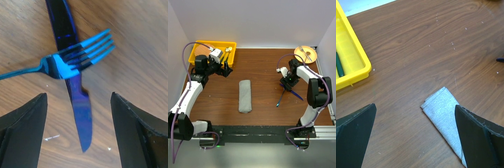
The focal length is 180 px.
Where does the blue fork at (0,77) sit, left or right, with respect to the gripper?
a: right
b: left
b
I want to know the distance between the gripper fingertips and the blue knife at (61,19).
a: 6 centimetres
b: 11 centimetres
a
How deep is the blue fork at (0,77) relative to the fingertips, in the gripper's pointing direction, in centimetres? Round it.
2 centimetres
